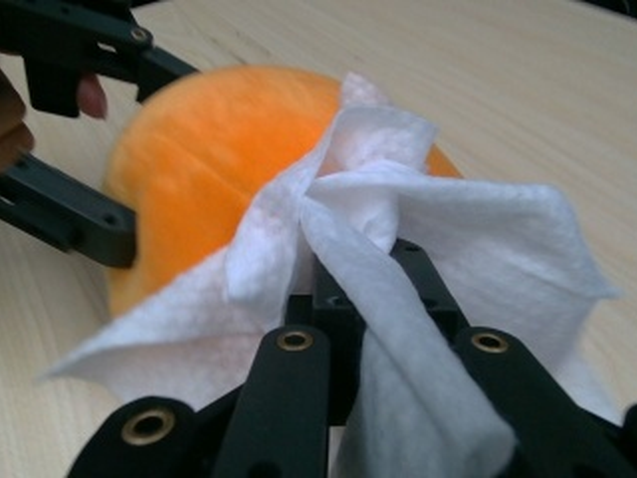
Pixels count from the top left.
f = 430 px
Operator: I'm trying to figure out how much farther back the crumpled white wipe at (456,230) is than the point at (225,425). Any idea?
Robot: 5.0 centimetres
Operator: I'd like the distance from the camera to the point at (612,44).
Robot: 38.1 centimetres
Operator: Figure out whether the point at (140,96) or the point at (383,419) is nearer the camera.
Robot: the point at (383,419)
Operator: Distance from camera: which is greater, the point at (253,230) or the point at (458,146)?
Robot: the point at (458,146)
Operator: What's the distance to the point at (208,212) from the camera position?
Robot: 11.3 centimetres
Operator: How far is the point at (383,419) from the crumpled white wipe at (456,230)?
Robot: 6.4 centimetres
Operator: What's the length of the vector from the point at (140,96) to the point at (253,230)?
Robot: 11.0 centimetres
